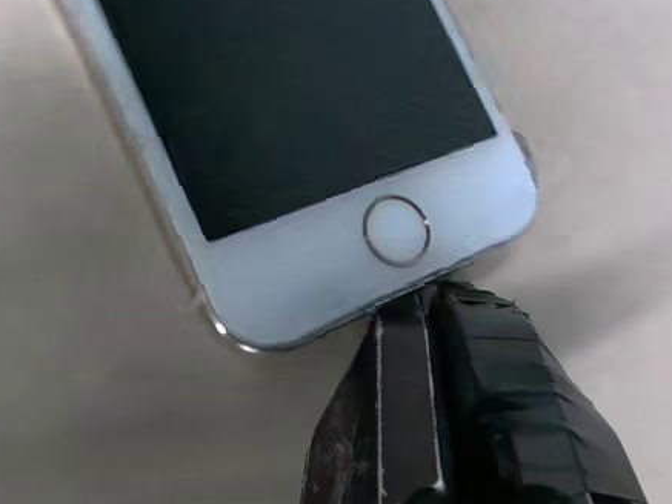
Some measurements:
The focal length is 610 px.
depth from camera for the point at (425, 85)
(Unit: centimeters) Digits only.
9.7
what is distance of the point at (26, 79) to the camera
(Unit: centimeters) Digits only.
8.6
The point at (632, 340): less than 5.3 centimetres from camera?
No.
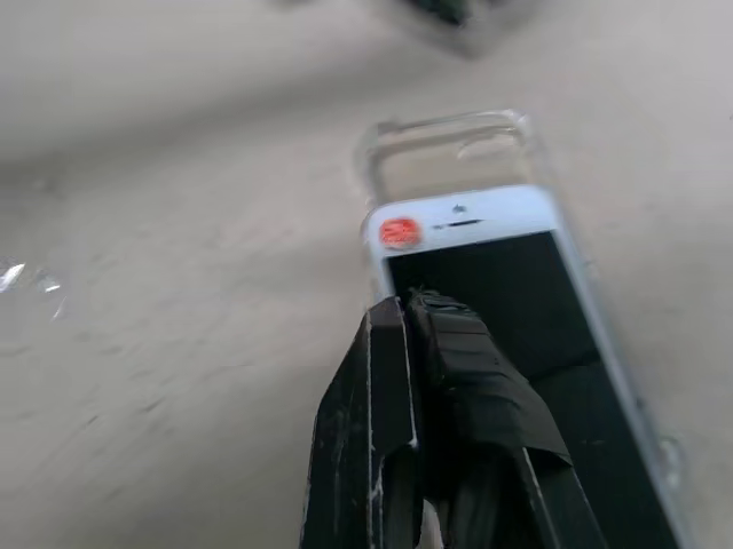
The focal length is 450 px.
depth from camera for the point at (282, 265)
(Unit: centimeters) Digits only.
13.6
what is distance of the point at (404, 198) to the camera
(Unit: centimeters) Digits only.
14.5
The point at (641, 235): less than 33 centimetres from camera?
Yes.
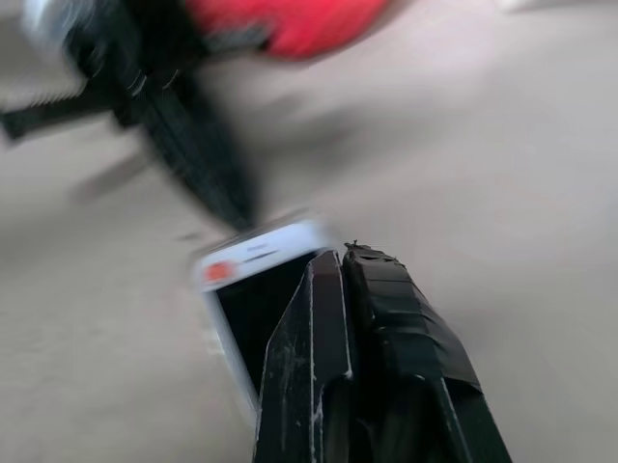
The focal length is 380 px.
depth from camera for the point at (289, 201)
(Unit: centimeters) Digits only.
19.0
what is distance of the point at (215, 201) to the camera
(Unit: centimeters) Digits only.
16.8
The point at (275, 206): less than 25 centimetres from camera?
Yes.
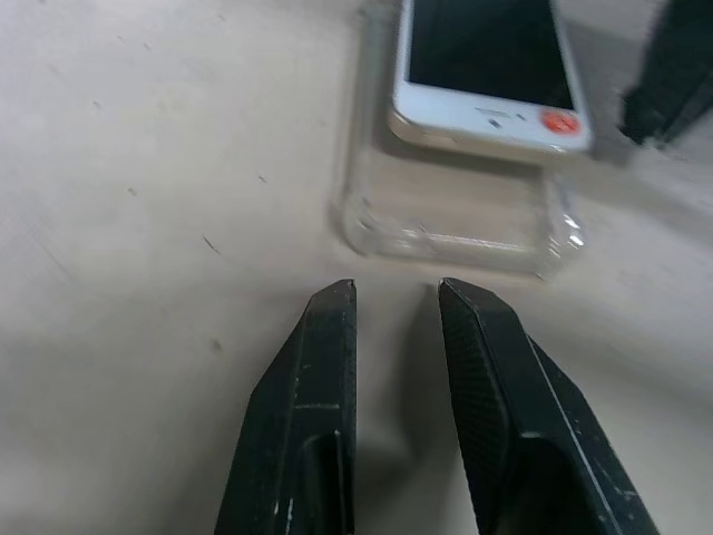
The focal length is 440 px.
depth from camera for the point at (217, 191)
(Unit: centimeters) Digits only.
11.1
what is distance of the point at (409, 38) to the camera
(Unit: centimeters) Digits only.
12.9
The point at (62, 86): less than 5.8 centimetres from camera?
No.
